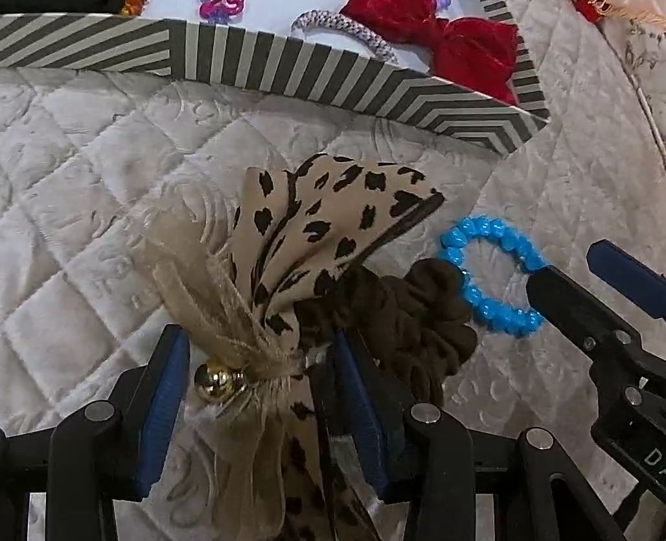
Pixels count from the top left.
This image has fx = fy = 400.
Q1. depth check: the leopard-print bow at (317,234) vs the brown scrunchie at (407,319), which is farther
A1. brown scrunchie

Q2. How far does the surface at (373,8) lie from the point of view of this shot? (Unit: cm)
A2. 18.4

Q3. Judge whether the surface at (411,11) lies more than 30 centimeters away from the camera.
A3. No.

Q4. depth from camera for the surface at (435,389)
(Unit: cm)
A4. 12.4

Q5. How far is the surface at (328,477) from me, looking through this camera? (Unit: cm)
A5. 10.0

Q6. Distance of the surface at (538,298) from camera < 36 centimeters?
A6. Yes.

